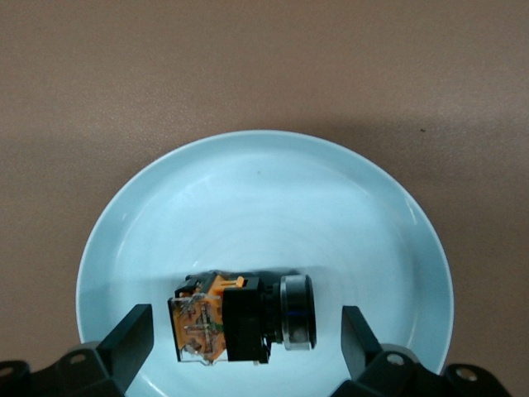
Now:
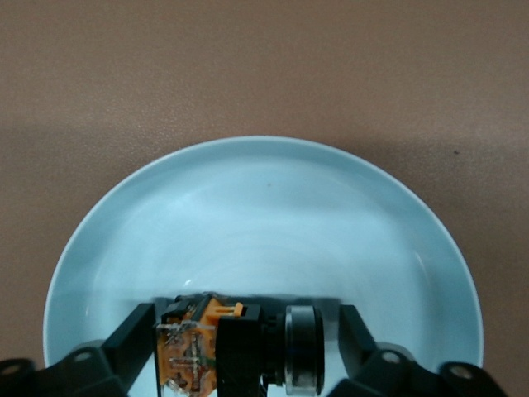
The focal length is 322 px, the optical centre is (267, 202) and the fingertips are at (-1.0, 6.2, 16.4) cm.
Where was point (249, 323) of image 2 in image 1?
[249, 292]
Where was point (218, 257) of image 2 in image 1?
[220, 239]
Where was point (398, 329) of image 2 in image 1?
[383, 292]
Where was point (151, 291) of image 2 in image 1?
[165, 273]
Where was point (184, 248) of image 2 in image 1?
[190, 233]
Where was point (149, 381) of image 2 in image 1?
[168, 347]
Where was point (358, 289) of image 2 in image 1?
[344, 258]
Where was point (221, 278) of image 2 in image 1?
[224, 257]
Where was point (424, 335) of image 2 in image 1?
[405, 296]
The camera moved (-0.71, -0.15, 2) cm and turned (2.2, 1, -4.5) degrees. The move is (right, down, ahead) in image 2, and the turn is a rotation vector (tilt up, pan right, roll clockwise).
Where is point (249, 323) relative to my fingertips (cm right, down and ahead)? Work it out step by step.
In image 1: (249, 292)
Lens distortion: small
Without the rotation = (249, 292) rotated by (-2.2, -1, 4.5) degrees = (236, 304)
Disparity in y = 304 - 323 = -19 px
Pixels from centre = 304 - 202 = 102 px
Depth = (focal length * move down - pixels from centre * move ahead) / disparity = (322 * (-0.15) - 102 * 2) / (-19) = (-48.3 - 204) / (-19) = -252.3 / (-19) = 13.3 cm
Right of the camera = (x - centre x) * depth / focal length = (249 - 267) * 13.3 / 322 = -0.7 cm
Down from the camera = (y - centre y) * depth / focal length = (323 - 202) * 13.3 / 322 = 5.0 cm
Offset = (right, down, depth) - fingertips = (-0.7, 5.0, 13.3) - (-1.0, 6.2, 16.4) = (0.3, -1.2, -3.1) cm
Would the fingertips close on that exact spot? maybe
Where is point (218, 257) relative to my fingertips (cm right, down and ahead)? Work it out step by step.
In image 1: (220, 239)
Lens distortion: small
Without the rotation = (220, 239) rotated by (-2.2, -1, 4.5) degrees = (211, 248)
Disparity in y = 248 - 257 = -9 px, too small to triangulate
Depth ~ 14.6 cm
Right of the camera = (x - centre x) * depth / focal length = (218 - 267) * 14.6 / 322 = -2.2 cm
Down from the camera = (y - centre y) * depth / focal length = (257 - 202) * 14.6 / 322 = 2.5 cm
Offset = (right, down, depth) - fingertips = (-2.2, 2.5, 14.6) - (-1.0, 6.2, 16.4) = (-1.2, -3.7, -1.8) cm
Would the fingertips close on that exact spot? no
